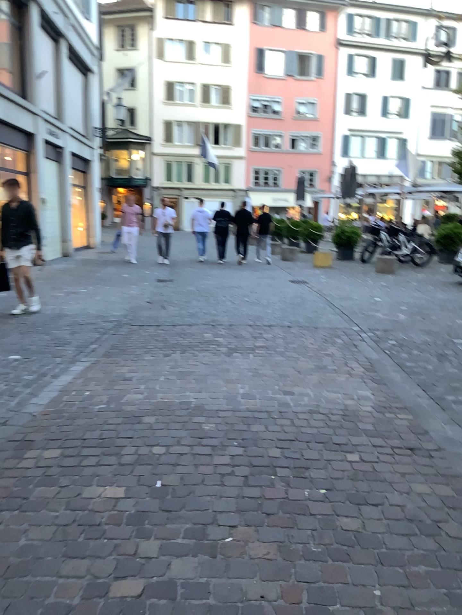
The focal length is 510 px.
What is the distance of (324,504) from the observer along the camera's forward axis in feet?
7.63

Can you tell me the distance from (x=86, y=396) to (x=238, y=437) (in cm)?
133

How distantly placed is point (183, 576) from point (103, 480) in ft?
2.73

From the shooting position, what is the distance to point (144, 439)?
3.01m

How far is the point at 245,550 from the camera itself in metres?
2.00

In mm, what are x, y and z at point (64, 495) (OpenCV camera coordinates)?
(-774, 912, 2412)

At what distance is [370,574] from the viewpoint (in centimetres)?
188

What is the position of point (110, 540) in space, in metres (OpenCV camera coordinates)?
(-0.48, 0.96, 2.05)

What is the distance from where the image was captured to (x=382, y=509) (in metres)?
2.31

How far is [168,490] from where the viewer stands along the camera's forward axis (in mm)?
2432

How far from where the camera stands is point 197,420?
3293mm

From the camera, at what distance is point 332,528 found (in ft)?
7.06

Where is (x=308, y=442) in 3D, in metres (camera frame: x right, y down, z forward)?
(0.45, 0.82, 2.98)

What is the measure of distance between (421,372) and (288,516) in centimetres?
272

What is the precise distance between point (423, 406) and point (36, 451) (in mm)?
2601

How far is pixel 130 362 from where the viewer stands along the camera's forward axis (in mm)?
4602
